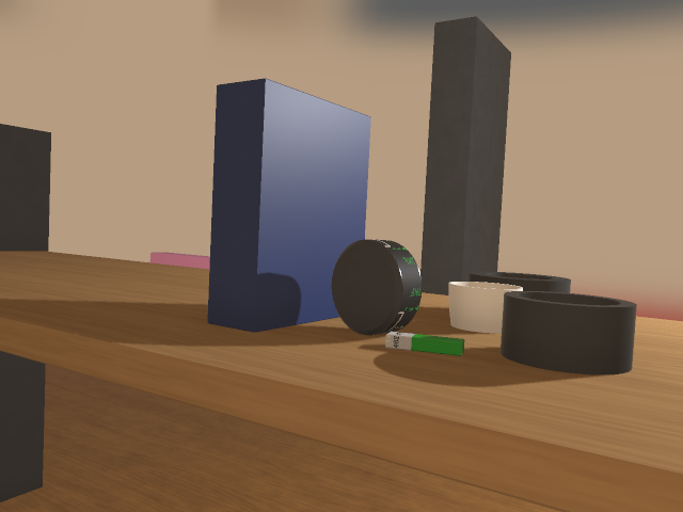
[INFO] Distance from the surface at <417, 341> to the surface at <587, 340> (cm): 12.3
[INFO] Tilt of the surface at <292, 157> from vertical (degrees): 0
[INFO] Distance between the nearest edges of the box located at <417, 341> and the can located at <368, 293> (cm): 1.4
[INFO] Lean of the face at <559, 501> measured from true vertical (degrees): 1
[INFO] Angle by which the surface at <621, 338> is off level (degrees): 90
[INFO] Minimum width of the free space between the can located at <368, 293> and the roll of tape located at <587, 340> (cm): 7.0
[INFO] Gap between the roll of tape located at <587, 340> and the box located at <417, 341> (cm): 2.9
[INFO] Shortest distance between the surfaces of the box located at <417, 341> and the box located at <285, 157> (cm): 10.6
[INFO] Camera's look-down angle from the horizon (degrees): 3
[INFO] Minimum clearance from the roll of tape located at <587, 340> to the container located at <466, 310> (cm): 5.4
